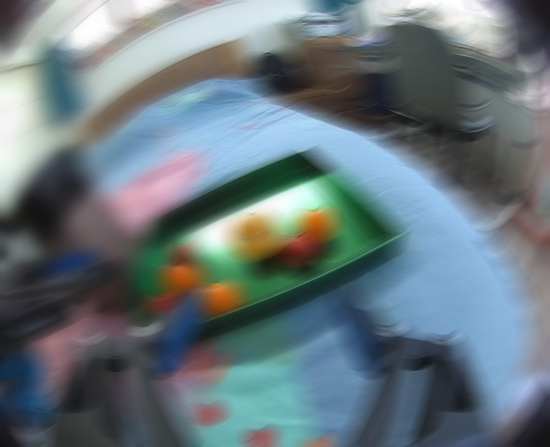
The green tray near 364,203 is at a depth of 8.6 inches.
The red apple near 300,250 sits 8.0 inches from the camera.
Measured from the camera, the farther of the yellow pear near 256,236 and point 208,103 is point 208,103.
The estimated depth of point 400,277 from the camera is 6.6 inches.
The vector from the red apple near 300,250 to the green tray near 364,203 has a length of 3.7 inches.
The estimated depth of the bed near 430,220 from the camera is 7.6 inches.
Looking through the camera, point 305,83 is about 58.6 inches away.
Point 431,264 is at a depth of 6.3 inches.
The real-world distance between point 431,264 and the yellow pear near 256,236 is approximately 7.1 inches.
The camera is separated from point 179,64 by 46.2 inches.
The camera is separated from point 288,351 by 6.4 inches.
